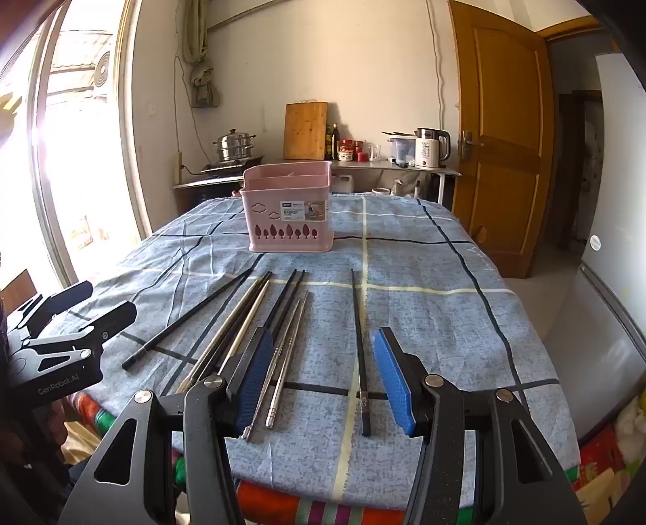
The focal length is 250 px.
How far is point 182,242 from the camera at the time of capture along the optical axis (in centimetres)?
47.9

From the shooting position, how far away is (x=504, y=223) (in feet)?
4.363

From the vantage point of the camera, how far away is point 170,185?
4.679 ft

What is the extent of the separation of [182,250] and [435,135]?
51.66 inches

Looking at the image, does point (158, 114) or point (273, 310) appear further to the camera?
point (158, 114)

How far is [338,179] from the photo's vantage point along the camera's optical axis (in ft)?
5.308

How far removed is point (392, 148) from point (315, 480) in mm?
1809

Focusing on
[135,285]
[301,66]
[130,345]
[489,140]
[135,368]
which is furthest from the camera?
[301,66]

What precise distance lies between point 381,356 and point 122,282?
1.514 feet

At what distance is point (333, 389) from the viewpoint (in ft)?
0.628

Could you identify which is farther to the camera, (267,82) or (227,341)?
(267,82)

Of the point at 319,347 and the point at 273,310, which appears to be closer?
the point at 319,347

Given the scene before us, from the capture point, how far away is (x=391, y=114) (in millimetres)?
1439

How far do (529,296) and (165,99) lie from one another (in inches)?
112.68

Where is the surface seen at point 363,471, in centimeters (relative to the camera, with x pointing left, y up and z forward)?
(-2.9, -13.7, 12.7)

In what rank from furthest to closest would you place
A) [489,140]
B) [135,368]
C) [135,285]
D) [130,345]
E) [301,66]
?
[301,66] > [489,140] > [135,285] > [130,345] > [135,368]

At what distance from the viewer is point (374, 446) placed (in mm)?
144

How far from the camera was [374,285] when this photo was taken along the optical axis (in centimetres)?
31.8

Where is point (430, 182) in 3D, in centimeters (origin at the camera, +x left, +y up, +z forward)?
(-77.4, 63.2, 156.8)

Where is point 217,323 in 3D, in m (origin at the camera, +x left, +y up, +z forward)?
(0.121, -0.061, 0.268)

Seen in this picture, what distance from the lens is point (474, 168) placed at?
1203 mm

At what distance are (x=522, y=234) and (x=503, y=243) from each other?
0.181 meters

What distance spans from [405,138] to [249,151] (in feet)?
3.372
